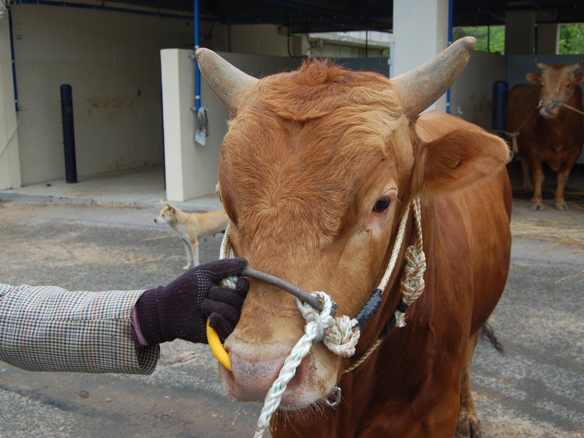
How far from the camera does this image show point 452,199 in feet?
9.03

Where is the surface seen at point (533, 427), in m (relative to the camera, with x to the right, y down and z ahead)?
(1.34, 1.15, 3.23)

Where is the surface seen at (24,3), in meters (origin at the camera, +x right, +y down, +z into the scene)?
(-4.70, -3.79, 10.40)

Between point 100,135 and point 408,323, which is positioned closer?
point 408,323

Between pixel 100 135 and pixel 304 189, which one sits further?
pixel 100 135

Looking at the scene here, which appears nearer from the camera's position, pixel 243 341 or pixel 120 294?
pixel 243 341

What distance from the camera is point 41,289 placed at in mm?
2260

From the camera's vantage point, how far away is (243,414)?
136 inches

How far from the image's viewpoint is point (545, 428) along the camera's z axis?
10.6 ft

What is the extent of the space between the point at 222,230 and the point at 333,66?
5213mm

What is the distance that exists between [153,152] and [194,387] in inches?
442

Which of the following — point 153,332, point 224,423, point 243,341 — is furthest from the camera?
point 224,423

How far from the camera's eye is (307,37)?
59.5 ft

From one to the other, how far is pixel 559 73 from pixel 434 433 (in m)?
8.00

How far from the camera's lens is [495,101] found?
1071cm

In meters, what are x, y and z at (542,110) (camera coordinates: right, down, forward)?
(3.71, -1.61, 8.67)

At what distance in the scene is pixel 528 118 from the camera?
31.8ft

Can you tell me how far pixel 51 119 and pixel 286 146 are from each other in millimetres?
11432

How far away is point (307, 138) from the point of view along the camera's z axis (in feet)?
5.44

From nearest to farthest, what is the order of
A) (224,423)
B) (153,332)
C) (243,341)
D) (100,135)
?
(243,341)
(153,332)
(224,423)
(100,135)

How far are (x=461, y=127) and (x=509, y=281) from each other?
4035 millimetres

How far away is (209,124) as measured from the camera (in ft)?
32.1

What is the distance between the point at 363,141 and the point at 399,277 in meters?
0.58
